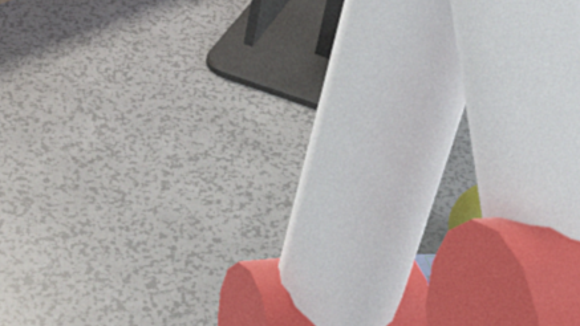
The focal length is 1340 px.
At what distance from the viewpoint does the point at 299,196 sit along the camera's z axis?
26.20 inches

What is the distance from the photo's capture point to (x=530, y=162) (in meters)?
0.484

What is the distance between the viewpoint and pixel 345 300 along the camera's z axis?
2.187ft

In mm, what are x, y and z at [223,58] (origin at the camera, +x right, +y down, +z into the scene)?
(-63, -100, 1280)

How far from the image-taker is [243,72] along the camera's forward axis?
4.156 feet

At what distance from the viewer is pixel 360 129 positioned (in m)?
0.609

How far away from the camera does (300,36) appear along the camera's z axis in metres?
1.342

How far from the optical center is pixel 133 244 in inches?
41.28

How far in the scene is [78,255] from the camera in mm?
1027

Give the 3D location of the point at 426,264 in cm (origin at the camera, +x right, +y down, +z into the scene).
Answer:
(10.0, 7.4, 97.9)

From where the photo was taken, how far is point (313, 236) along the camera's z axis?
0.654 meters
